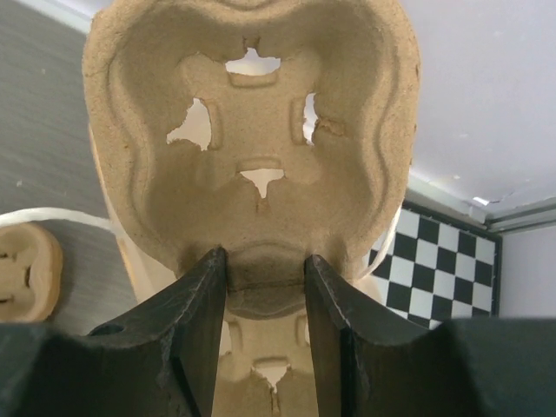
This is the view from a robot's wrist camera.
[request] i need the depth for the carrier at column 256, row 129
[reply] 157 millimeters
[request] How far does the carrier at column 256, row 129 sit from the spot at pixel column 431, row 185?
[reply] 515 millimeters
[request] depth from camera for the spot at pixel column 215, row 234
[reply] 147 millimeters
[request] From this vantage point, how far off is the spot at pixel column 300, row 83?
[reply] 153 millimeters
[request] I'd like the distance from the camera to the spot at pixel column 342, row 399.
[reply] 68 millimeters
